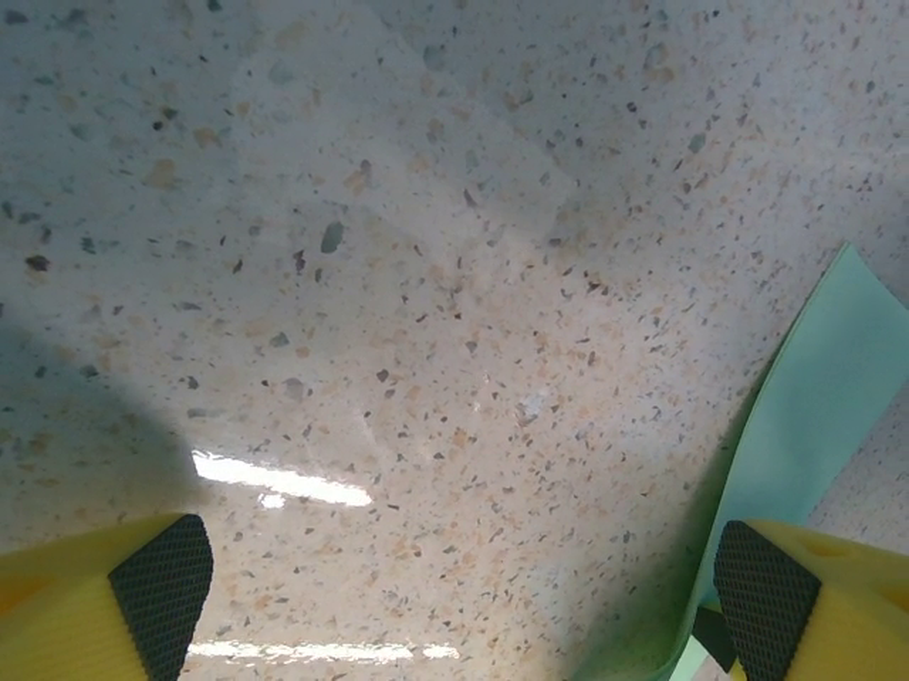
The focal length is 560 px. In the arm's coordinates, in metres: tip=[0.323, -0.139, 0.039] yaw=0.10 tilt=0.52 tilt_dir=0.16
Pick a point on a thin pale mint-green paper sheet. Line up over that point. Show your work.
Thin pale mint-green paper sheet: at (841, 368)
Where the gripper would land: (392, 449)
Gap right in the image ~ 0.172 m
Gap up in the image ~ -0.024 m (as if seen from straight overhead; perspective puts the point's pixel above the landing spot)
Image right, in the arm's axes = (cos(yaw), sin(yaw)) = (cos(0.10), sin(0.10)) = (0.995, 0.100)
Image up, in the arm's axes = (-sin(yaw), cos(yaw)) = (-0.100, 0.995)
Move = gap right * image right + gap up * image up = 0.172 * (0.995, 0.100) + (-0.024) * (-0.100, 0.995) = (0.174, -0.007) m
New position = tip + move = (0.323, -0.139) + (0.174, -0.007) = (0.497, -0.146) m
Distance to move = sqrt(0.174**2 + (-0.007)**2) = 0.174 m
Already lined up (within 0.02 m)? 0.174 >= 0.02, so no
